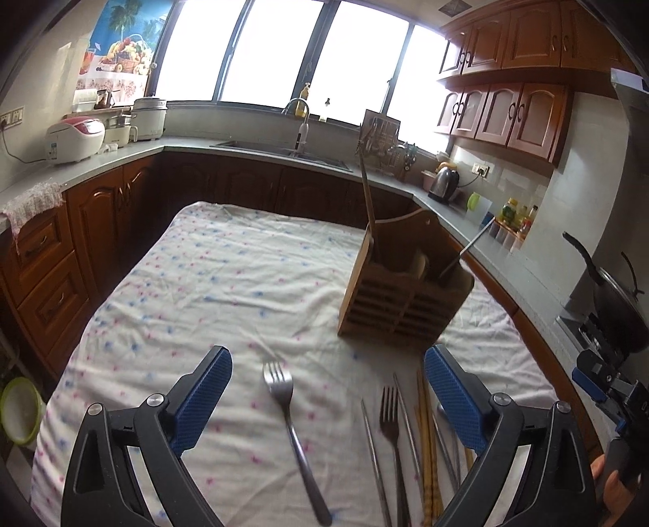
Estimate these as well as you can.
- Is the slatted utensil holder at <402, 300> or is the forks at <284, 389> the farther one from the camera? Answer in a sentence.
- It's the slatted utensil holder.
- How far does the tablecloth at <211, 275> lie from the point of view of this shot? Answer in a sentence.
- The tablecloth at <211, 275> sits about 40.3 cm away.
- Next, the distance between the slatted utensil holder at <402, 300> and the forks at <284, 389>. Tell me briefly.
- About 19.2 cm.
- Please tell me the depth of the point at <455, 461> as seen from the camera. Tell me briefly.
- 22.7 cm, roughly.
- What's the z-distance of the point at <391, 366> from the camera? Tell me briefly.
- 34.8 cm or so.
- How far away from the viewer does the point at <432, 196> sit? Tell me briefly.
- Looks like 151.3 cm.
